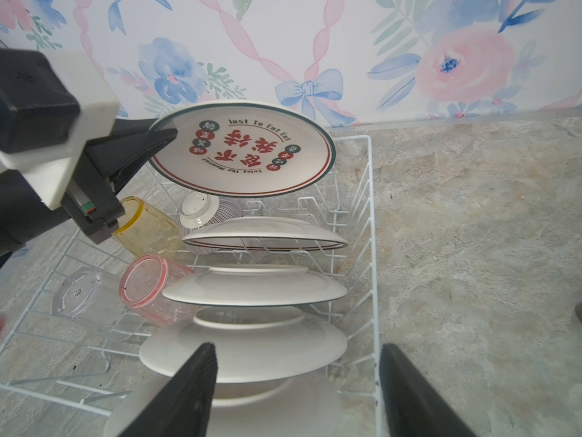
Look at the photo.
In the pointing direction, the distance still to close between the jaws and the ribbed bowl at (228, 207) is 32 cm.
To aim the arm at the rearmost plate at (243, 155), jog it 6 cm left and 1 cm up.
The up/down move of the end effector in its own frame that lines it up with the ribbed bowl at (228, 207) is 10 cm down.
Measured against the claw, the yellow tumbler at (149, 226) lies left.
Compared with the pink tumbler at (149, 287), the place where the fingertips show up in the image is lower.
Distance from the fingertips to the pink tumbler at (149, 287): 28 cm.
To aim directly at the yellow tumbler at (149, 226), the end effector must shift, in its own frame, down.
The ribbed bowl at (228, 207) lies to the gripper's left.
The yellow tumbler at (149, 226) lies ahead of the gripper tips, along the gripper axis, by 28 cm.
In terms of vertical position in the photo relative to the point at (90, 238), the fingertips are further down.
